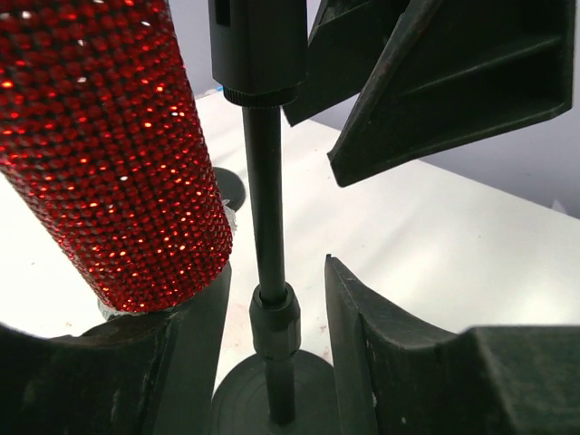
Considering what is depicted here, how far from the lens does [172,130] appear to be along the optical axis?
6.9 centimetres

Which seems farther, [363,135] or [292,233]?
[292,233]

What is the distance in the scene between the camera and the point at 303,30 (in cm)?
8.7

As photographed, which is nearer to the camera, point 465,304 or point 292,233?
point 465,304

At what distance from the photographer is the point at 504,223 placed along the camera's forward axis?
41.9cm

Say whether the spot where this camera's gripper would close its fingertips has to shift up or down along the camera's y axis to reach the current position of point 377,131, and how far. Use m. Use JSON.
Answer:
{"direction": "up", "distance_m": 0.050}

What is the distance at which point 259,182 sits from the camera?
114 mm

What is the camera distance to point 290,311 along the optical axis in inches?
6.28

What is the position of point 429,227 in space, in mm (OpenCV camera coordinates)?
(161, 6, 417)

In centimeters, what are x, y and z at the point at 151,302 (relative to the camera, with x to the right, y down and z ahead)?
(-3.4, 1.9, 8.4)

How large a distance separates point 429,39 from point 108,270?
0.112 m

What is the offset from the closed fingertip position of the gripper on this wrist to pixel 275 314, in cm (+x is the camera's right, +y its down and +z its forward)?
(-0.1, 2.2, 0.7)

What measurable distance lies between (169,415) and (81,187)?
5.3 centimetres

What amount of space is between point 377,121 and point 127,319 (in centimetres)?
9.7

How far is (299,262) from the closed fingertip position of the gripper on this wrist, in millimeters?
229

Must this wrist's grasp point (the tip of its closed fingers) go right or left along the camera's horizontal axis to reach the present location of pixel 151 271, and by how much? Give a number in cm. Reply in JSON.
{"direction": "left", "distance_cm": 2.6}

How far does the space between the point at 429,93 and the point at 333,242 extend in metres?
0.288

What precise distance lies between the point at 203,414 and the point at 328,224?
1.079 ft

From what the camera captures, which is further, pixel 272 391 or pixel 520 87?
pixel 272 391

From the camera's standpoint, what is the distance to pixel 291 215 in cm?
43.7

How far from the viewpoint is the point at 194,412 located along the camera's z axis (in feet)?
0.318

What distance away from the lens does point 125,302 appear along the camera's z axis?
8.3 cm

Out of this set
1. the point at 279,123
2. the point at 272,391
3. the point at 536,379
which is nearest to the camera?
the point at 536,379

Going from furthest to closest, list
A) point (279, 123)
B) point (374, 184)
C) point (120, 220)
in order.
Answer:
point (374, 184), point (279, 123), point (120, 220)

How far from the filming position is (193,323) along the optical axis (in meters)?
0.095

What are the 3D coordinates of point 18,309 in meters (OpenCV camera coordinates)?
(-0.261, 0.084, 0.334)

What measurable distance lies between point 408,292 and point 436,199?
6.45 inches
